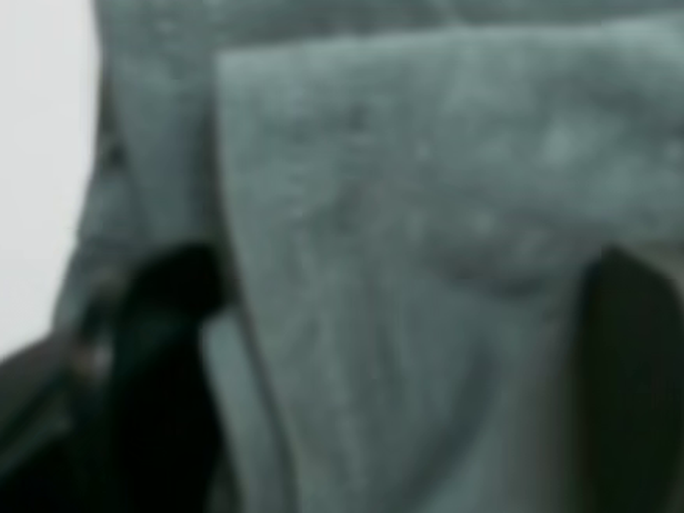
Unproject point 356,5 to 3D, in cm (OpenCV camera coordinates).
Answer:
(0.2, -3.4, 12.1)

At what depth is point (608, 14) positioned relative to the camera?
117 millimetres

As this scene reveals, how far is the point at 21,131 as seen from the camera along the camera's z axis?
14.3 centimetres

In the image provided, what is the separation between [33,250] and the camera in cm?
14.6

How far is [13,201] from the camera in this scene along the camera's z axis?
0.14m

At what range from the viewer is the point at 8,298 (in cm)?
14.8

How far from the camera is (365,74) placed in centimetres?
11.5

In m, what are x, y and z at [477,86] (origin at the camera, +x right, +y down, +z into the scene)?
(0.018, -0.022, 0.115)

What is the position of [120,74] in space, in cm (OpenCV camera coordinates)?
(-3.1, -2.5, 12.8)

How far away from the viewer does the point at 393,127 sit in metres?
0.12

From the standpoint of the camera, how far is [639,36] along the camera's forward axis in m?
0.12

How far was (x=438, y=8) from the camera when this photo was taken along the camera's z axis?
0.12m
